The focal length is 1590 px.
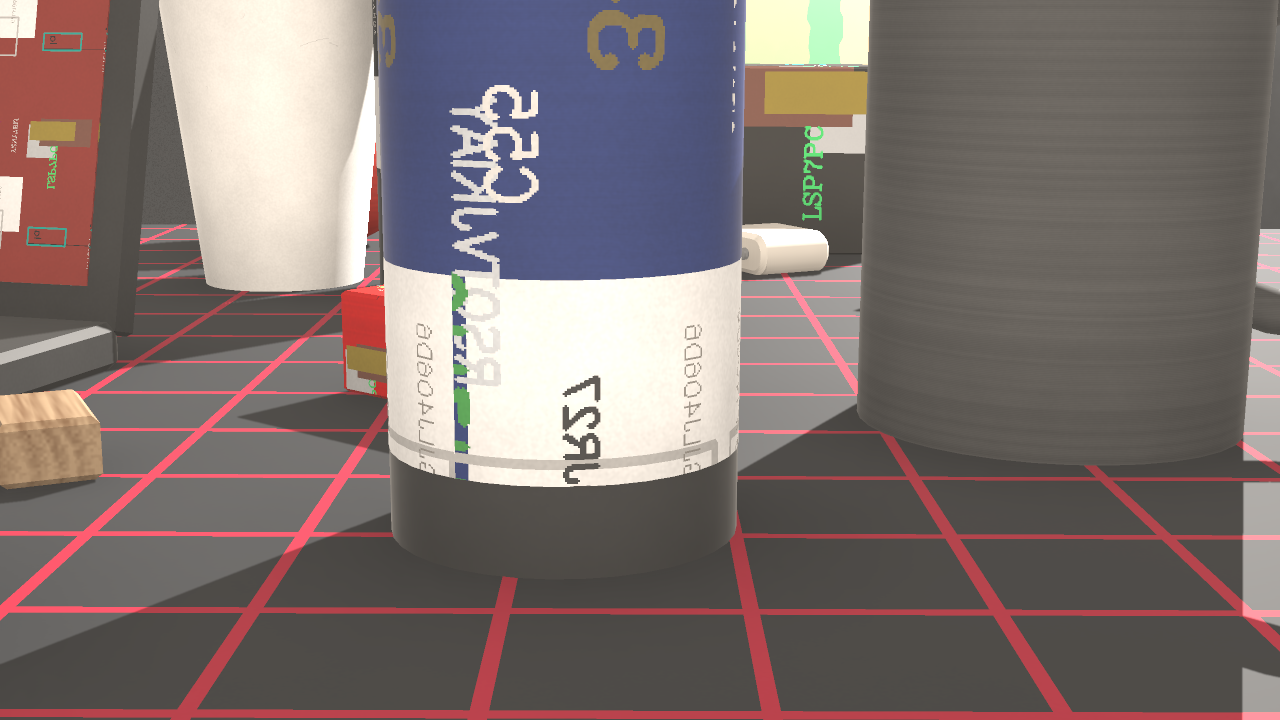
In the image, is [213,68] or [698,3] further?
[213,68]

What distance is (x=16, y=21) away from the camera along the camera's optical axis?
1.359 ft

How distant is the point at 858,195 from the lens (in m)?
0.622

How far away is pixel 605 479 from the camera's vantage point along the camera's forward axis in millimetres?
247

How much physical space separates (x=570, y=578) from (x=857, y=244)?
15.64 inches

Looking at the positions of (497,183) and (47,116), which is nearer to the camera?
(497,183)

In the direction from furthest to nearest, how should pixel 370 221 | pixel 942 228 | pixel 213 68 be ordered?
pixel 370 221
pixel 213 68
pixel 942 228

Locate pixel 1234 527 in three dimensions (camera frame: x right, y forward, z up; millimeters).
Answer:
(103, 277, -29)

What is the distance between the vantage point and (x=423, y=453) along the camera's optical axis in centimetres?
25.4

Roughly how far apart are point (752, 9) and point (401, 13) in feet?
4.985

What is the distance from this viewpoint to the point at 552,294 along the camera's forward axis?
9.44 inches

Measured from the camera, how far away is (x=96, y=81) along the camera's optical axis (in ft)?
1.336

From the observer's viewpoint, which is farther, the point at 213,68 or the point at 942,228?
the point at 213,68

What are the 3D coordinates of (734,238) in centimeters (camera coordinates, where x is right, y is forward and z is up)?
(1.5, 25.8, 2.0)

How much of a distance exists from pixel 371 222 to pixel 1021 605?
0.433m

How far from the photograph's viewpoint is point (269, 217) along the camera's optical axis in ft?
1.712

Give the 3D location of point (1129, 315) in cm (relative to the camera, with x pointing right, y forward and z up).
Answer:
(9.6, 31.1, 0.9)

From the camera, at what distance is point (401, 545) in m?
0.264

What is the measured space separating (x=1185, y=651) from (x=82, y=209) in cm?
29.7

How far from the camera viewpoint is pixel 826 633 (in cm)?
22.7

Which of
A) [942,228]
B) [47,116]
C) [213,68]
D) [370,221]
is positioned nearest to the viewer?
[942,228]

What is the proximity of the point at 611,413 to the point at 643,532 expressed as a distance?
0.067 feet

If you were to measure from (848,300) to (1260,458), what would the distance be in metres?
0.206
